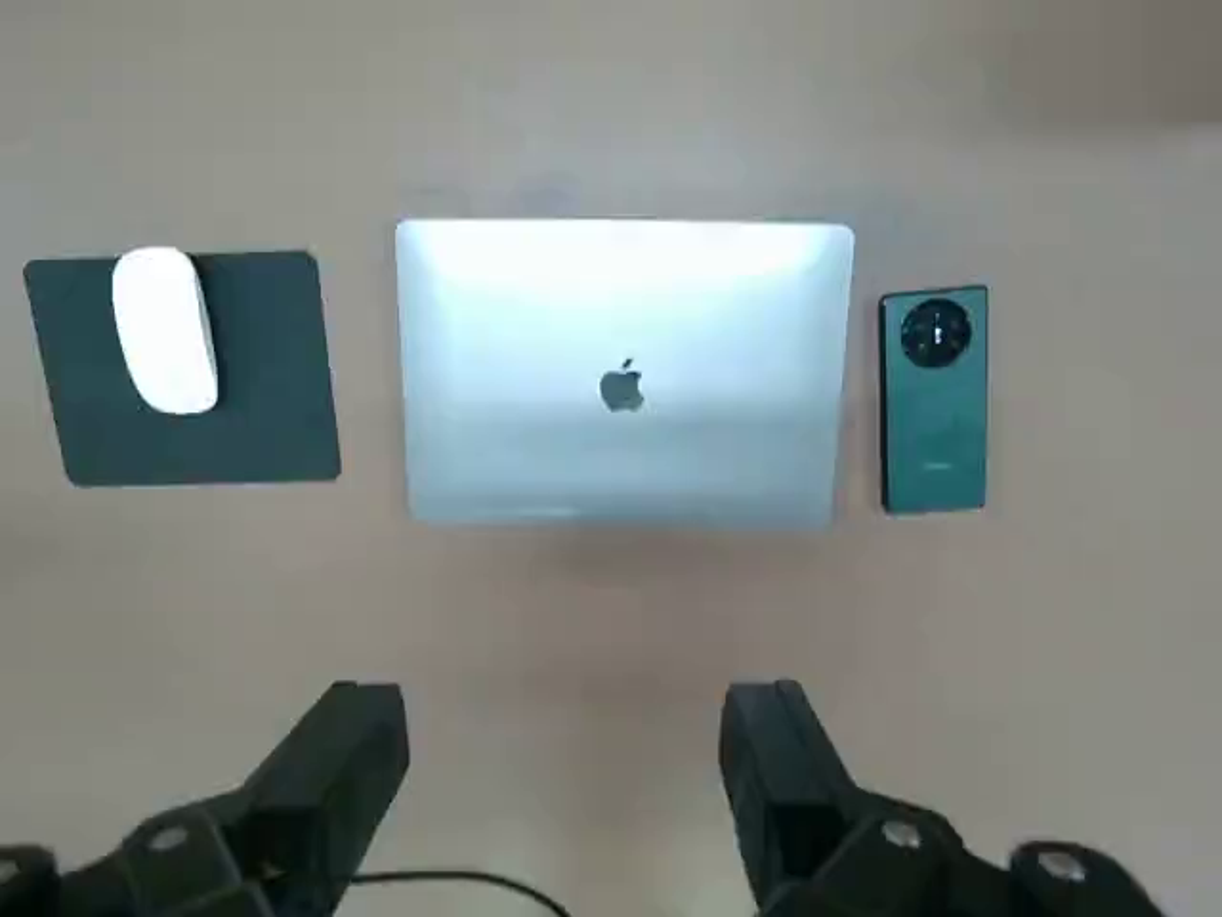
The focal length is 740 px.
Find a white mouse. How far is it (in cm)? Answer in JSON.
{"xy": [163, 325], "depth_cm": 49.8}
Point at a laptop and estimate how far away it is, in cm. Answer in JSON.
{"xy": [608, 371], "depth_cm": 51.4}
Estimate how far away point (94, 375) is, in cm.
52.8
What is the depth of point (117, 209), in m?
0.501
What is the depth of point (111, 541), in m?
0.560
